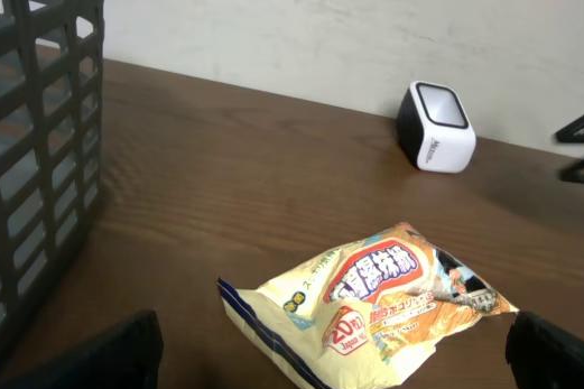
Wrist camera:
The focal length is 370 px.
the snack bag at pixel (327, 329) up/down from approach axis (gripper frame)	down 4.1 inches
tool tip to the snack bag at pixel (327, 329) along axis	4.1 inches
